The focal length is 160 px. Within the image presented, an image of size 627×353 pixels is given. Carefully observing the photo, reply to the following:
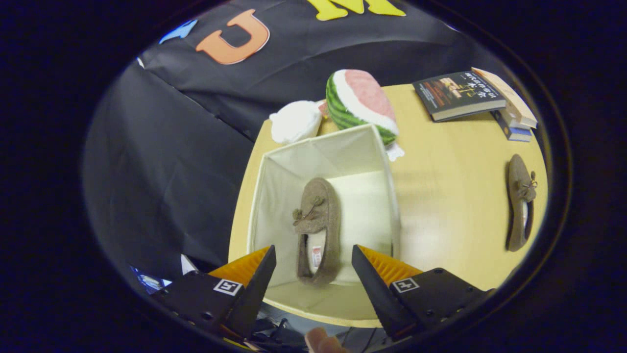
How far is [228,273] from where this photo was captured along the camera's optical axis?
0.076 meters

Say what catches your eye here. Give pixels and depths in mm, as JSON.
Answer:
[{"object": "open storage box", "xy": [265, 196], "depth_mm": 234}, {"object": "table", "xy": [440, 196], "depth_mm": 237}]

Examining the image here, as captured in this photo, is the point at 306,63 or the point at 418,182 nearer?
the point at 418,182

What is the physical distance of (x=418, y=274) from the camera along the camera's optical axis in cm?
6.7

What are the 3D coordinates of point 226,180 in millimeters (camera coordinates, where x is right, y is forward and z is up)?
(-527, 801, -9)

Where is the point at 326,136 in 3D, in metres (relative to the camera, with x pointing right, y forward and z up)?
(0.012, 0.200, 0.064)

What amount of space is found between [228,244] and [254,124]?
2.906ft

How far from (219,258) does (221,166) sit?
70.9cm

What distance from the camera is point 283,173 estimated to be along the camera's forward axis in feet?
0.922

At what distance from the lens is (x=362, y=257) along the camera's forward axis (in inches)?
4.70

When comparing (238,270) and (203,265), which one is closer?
(238,270)

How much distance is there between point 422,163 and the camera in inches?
11.21

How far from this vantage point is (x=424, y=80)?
296 millimetres

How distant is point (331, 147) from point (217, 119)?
818mm

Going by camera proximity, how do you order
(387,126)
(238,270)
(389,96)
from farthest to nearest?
(389,96), (387,126), (238,270)

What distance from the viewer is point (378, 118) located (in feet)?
0.862

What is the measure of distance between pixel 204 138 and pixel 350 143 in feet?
2.671

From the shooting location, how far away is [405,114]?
353 millimetres
